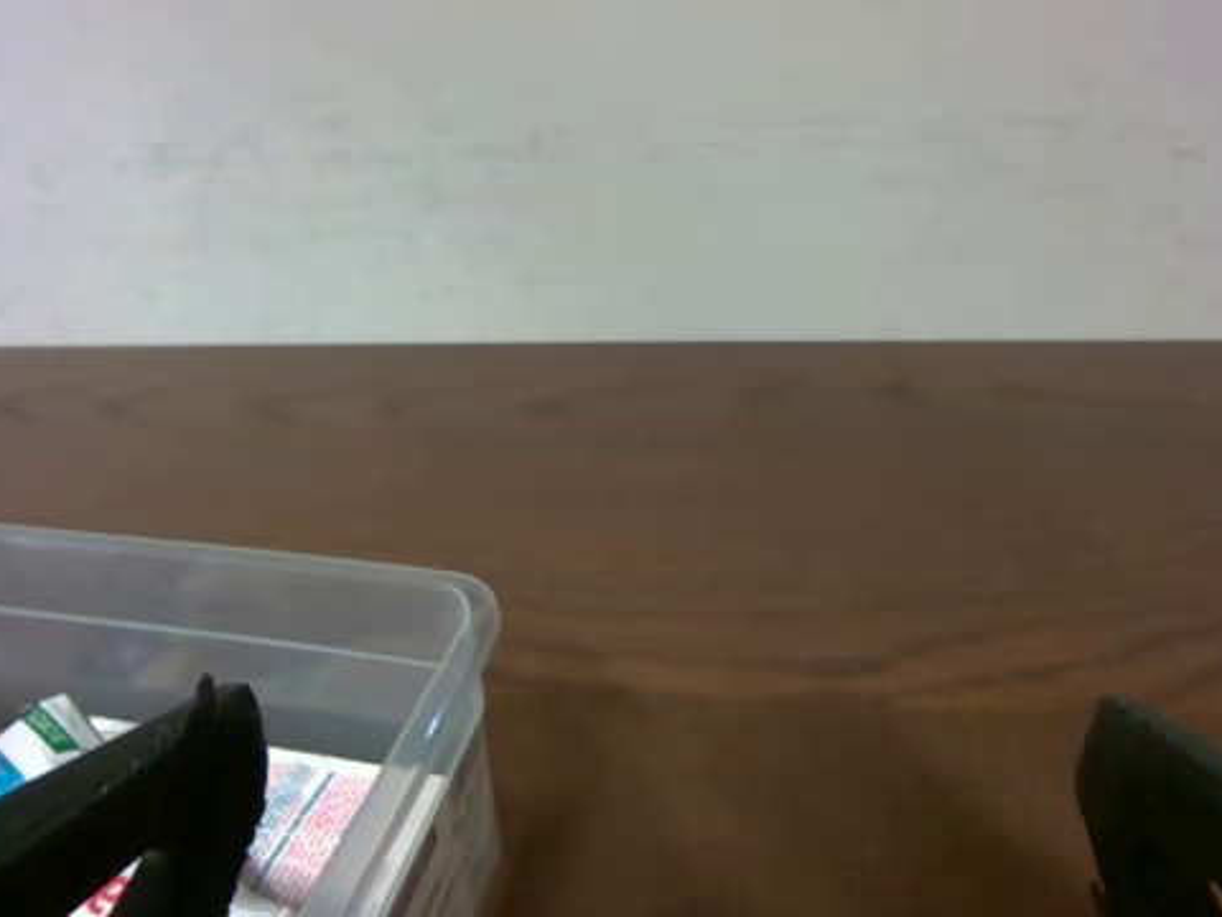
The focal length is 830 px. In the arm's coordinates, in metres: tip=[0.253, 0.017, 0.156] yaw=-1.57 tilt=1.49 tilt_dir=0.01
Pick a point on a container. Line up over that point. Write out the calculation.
Container: at (19, 615)
Spot straight below the gripper: below the picture
Offset right in the picture ≈ -0.227 m
Offset up in the picture ≈ 0.144 m
Picture right, in the arm's axes = (cos(yaw), sin(yaw)) = (cos(-1.57), sin(-1.57)) = (0.001, -1.000)
Picture up, in the arm's axes = (-sin(yaw), cos(yaw)) = (1.000, 0.001)
Move = offset right * picture right + offset up * picture up = -0.227 * (0.001, -1.000) + 0.144 * (1.000, 0.001) = (0.144, 0.227) m
Target = tip + move = (0.253, 0.017) + (0.144, 0.227) = (0.397, 0.244) m
Distance to move = sqrt(0.144^2 + 0.227^2) = 0.269 m
Lined up already (within 0.02 m)? 0.269 >= 0.02, so no
